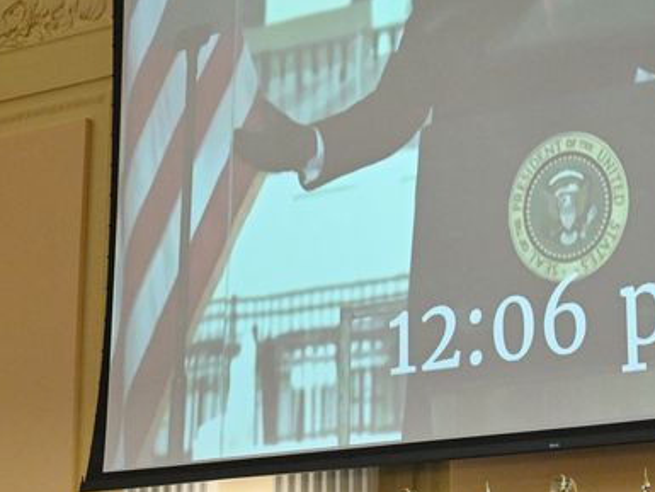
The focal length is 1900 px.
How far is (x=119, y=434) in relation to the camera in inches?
375

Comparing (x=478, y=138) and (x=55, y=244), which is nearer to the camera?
(x=478, y=138)

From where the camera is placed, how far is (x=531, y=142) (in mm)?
8371

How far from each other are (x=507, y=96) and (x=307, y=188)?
3.85 feet

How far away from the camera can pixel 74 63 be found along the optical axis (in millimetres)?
11275

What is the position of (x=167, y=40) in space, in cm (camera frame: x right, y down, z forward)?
(-81, -105, 983)

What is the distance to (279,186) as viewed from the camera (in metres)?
9.24

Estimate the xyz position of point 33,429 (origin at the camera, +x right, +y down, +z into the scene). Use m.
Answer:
(-1.62, 1.01, 10.79)

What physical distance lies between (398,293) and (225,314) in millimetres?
1038

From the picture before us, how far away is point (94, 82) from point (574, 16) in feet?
12.0

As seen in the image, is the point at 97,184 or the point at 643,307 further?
the point at 97,184

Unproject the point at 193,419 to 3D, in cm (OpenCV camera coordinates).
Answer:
(-64, 83, 930)

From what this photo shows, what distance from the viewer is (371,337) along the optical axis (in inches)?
344

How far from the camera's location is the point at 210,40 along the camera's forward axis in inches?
381

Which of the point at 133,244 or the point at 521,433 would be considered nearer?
the point at 521,433

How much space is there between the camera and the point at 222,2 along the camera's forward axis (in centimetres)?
968

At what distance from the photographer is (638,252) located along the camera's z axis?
26.0 ft

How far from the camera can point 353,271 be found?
8853mm

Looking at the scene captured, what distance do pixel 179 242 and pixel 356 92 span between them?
3.99 feet

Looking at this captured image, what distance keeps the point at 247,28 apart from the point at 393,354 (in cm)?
195

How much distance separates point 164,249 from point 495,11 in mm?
2122
